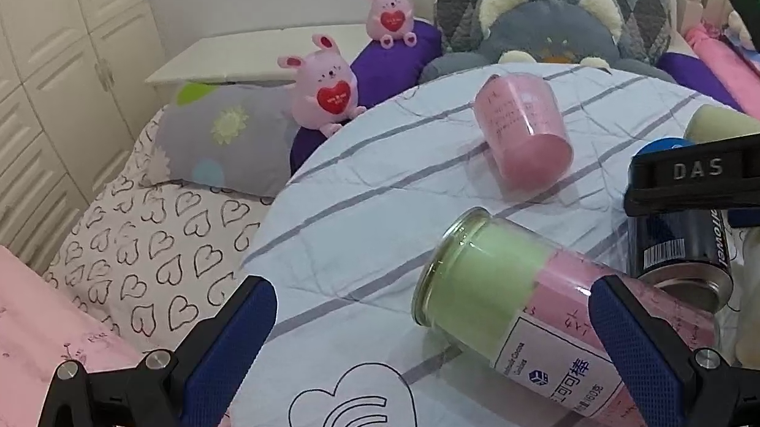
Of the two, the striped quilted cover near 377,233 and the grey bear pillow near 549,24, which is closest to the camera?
the striped quilted cover
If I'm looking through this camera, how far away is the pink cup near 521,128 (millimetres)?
243 millimeters
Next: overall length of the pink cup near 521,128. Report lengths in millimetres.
89 millimeters
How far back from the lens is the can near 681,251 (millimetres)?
152 millimeters
